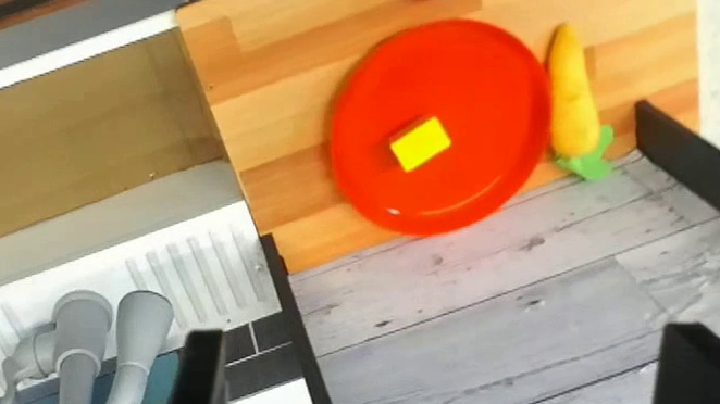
Operator: Point to a panel, then give the depth in cm. Don't guess: give null if it isn't shown.
Robot: [516, 353], 53.4 centimeters
Operator: How far into the scene is the spot at pixel [17, 204], counting from the camera? (Unit: cm) Number only.
Robot: 70.4
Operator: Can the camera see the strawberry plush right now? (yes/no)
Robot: No.
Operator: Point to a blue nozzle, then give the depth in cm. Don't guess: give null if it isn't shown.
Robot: null
